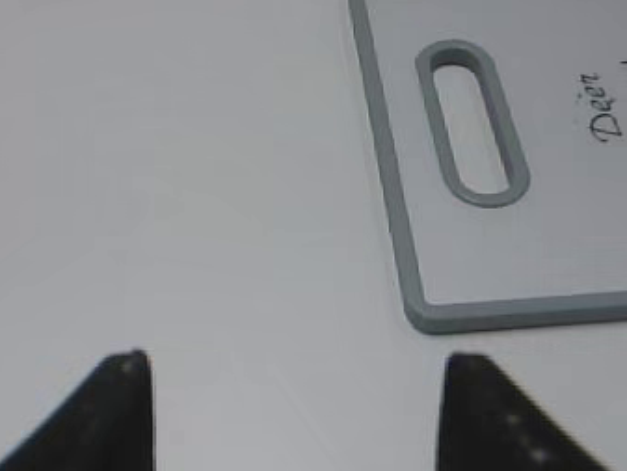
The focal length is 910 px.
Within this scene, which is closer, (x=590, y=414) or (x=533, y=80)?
(x=590, y=414)

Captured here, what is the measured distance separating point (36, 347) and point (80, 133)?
0.12m

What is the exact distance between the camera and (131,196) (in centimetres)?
43.4

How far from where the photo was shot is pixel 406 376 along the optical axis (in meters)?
0.38

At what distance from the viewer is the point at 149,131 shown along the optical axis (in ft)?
1.50

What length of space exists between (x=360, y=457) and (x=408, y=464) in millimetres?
18

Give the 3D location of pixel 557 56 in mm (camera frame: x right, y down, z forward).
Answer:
(126, -93, 474)

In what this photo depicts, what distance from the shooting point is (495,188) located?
0.43 meters

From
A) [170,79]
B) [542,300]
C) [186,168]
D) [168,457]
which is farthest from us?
[170,79]

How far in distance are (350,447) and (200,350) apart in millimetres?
74

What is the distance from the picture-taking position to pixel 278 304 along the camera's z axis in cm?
39.6

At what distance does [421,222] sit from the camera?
413mm

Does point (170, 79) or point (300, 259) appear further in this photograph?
point (170, 79)

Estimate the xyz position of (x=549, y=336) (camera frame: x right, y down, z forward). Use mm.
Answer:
(98, 41, 387)

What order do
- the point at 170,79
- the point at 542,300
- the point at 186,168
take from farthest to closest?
the point at 170,79
the point at 186,168
the point at 542,300

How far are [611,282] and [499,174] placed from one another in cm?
7.3

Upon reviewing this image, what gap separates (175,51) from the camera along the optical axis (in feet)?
1.62

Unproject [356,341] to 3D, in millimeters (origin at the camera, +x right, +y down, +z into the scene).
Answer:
(18, 44, 385)

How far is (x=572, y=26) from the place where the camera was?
48.8 centimetres

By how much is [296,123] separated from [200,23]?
96 millimetres

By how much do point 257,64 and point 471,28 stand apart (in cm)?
11.7

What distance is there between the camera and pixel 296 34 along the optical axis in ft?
1.64
